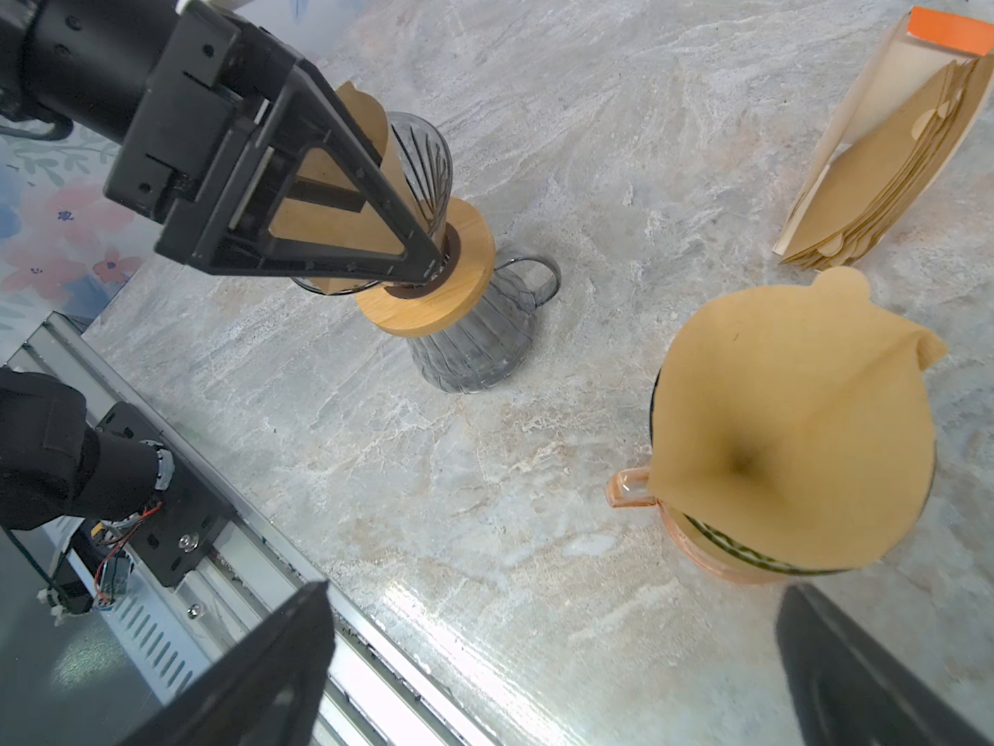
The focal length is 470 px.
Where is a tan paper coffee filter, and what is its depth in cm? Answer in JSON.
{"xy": [793, 457], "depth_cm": 20.4}
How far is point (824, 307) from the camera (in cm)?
17.8
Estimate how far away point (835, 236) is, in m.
0.33
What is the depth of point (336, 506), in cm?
38.1
